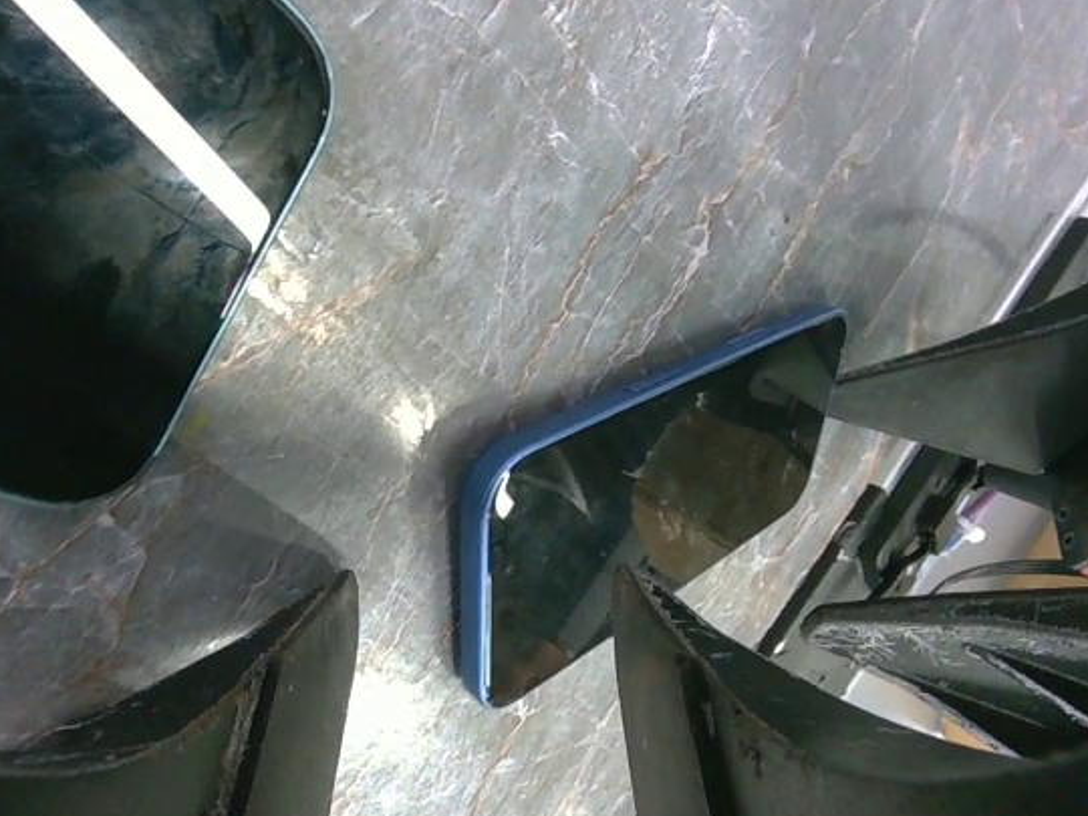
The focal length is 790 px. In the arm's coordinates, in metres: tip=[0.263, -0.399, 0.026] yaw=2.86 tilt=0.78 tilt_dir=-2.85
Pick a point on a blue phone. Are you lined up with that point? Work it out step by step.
Blue phone: pixel (659, 474)
Where the gripper would land if lowered straight down: (423, 538)
Gap right in the picture ≈ 0.066 m
Gap up in the picture ≈ -0.004 m
Picture right, in the arm's axes = (cos(yaw), sin(yaw)) = (cos(2.86), sin(2.86)) = (-0.961, 0.278)
Picture up, in the arm's axes = (-sin(yaw), cos(yaw)) = (-0.278, -0.961)
Move = gap right × picture right + gap up × picture up = 0.066 × (-0.961, 0.278) + (-0.004) × (-0.278, -0.961) = (-0.062, 0.022) m
New position = tip + move = (0.263, -0.399) + (-0.062, 0.022) = (0.201, -0.377) m
Length of the move = √((-0.062)² + 0.022²) = 0.066 m
Lined up (within 0.02 m)? 0.066 ≥ 0.02, so no
